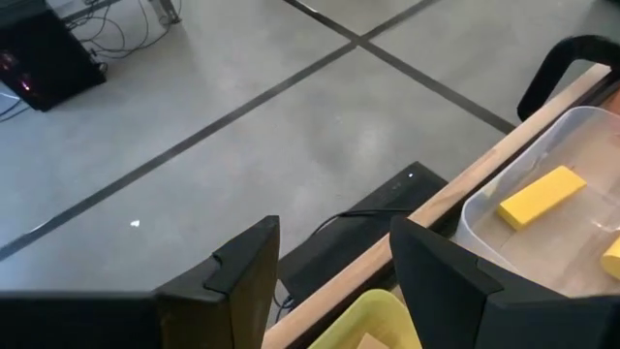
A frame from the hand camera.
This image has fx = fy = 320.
Tell me which way, left or right, the TCP should go for the yellow block at column 558, row 184.
To grasp the yellow block at column 558, row 184, the jaws have to slide right.
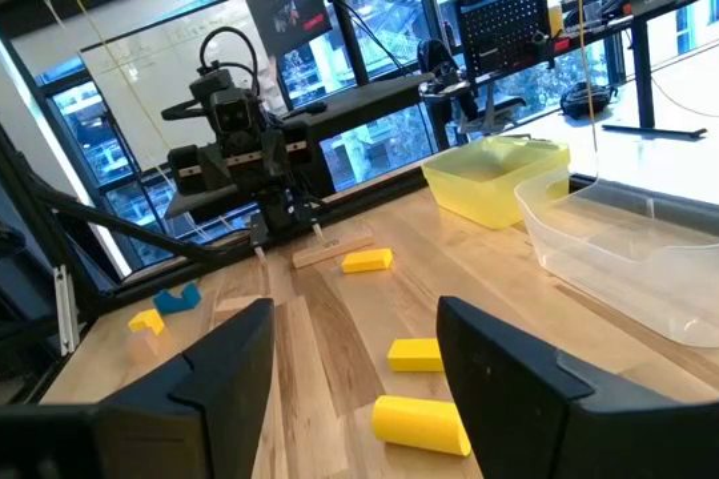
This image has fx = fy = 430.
Tell me which way, left or right, the TCP should go for the yellow bar block at column 372, row 260.
To grasp the yellow bar block at column 372, row 260, the jaws have to slide right.
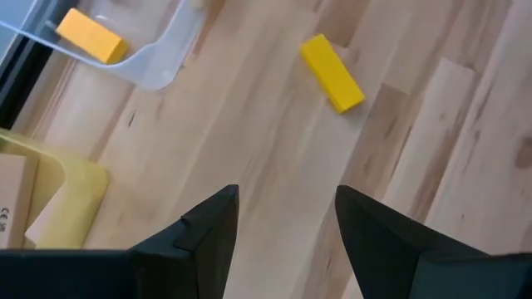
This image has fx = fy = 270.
Tell me which way, left or right, the TCP should go for the translucent yellow plastic tub at column 67, row 173.
To grasp the translucent yellow plastic tub at column 67, row 173, the jaws have to slide left.
